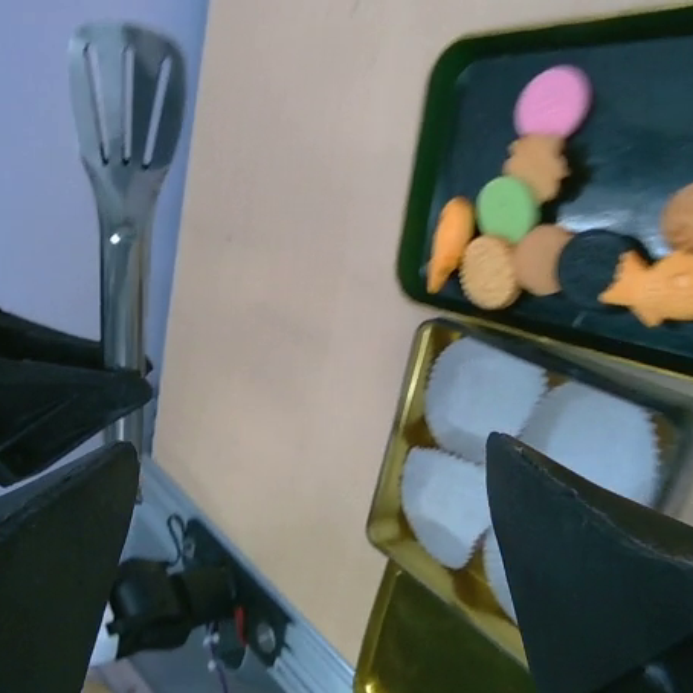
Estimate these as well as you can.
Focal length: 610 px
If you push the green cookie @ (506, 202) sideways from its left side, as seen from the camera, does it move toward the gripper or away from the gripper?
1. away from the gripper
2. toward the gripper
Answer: 1.
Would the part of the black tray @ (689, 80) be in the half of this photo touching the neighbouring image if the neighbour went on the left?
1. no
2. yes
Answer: 1.
